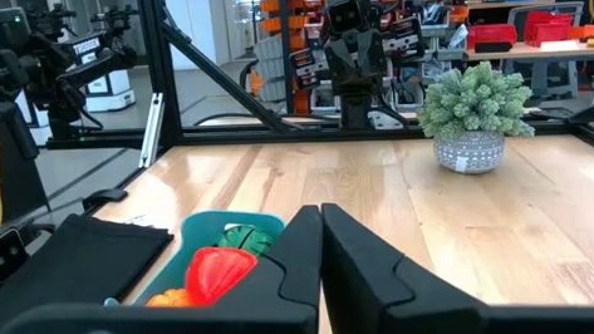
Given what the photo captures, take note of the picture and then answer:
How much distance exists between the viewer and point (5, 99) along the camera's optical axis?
59.2 cm

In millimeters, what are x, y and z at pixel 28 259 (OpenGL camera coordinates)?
(-280, -96, -410)

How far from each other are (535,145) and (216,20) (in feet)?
15.11

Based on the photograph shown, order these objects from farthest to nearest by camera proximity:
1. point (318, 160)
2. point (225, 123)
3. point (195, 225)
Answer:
point (225, 123), point (318, 160), point (195, 225)

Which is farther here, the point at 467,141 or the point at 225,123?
the point at 225,123

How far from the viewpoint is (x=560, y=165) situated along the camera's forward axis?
57.9 centimetres

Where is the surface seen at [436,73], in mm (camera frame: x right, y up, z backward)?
(711, 480, -2088)

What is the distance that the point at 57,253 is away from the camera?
1.372ft

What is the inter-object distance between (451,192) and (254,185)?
0.873 feet

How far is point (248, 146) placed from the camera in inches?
29.46

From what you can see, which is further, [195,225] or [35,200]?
[35,200]

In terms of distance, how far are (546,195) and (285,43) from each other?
215.8 cm

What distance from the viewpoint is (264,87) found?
2752 millimetres

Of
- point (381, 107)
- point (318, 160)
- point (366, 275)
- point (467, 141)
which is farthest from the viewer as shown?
point (381, 107)

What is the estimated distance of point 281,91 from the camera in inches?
103.90

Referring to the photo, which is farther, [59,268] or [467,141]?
[467,141]

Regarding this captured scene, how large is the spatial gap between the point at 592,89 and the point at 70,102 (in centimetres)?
349.0

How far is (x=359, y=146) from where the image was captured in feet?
2.32

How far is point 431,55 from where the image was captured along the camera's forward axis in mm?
2026

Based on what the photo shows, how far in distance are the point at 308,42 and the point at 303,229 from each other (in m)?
2.41

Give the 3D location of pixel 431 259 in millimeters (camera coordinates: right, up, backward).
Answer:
(129, -89, -401)

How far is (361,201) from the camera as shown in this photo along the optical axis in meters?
0.52
